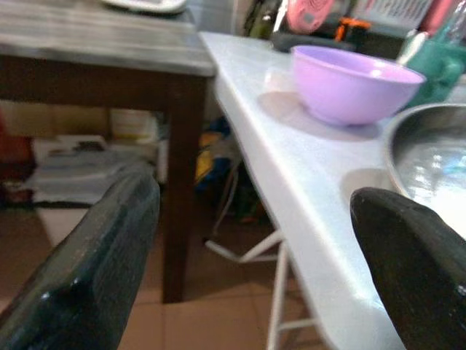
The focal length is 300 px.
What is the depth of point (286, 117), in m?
0.324
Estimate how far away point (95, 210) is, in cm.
7.3
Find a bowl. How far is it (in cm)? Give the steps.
Location: (346, 87)
Edge pixels: (294, 78), (407, 101)
Span in the image = sqrt((407 - 294)**2 + (101 - 78)**2) = 115 px
True span ~ 11.5 cm
Distance = focal length * true span / span in the image = 300 * 11.5 / 115 = 30.0 cm
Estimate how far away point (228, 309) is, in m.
0.887
